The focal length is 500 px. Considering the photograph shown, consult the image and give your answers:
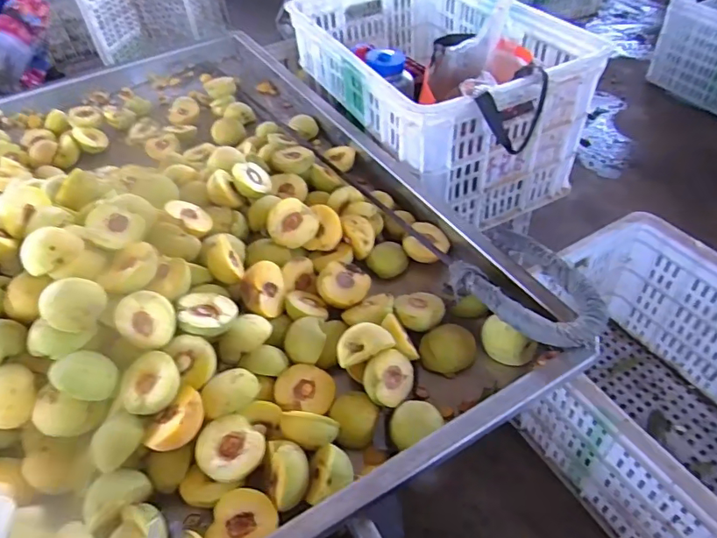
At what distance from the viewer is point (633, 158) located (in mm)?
1495

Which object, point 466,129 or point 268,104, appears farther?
point 268,104

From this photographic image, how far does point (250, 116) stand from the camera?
3.249ft

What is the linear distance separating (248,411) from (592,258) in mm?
696

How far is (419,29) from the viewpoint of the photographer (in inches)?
45.73

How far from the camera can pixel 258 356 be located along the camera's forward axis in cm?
53.5

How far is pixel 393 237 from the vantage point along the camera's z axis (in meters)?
0.696

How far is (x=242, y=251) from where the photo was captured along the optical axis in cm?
64.1

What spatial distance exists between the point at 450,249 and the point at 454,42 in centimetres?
41.6

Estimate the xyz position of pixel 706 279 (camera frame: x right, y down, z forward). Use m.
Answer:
(0.604, 0.019, 0.868)

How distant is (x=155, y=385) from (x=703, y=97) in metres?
1.953

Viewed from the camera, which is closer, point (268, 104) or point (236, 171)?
point (236, 171)

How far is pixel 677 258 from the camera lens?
2.947 feet

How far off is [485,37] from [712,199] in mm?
790

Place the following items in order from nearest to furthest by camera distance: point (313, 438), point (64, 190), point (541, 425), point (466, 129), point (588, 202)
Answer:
1. point (313, 438)
2. point (64, 190)
3. point (466, 129)
4. point (541, 425)
5. point (588, 202)

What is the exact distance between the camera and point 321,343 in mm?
551

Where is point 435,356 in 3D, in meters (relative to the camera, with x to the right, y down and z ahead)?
(0.084, 0.095, 0.548)

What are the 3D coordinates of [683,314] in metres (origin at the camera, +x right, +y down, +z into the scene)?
(0.614, 0.085, 0.947)

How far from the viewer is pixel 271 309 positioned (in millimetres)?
581

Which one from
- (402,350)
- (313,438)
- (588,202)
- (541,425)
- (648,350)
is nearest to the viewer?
(313,438)

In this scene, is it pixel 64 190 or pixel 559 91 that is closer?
pixel 64 190

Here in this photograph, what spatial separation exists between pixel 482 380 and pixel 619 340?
26.06 inches

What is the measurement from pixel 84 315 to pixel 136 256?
0.078m
